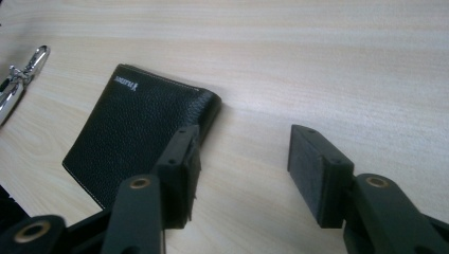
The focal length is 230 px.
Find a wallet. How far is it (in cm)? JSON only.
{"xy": [148, 105], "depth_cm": 16.2}
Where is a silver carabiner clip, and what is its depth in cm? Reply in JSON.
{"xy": [13, 87], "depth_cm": 28.8}
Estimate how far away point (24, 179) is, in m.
0.230
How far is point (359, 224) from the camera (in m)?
0.064
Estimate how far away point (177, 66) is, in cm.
17.5
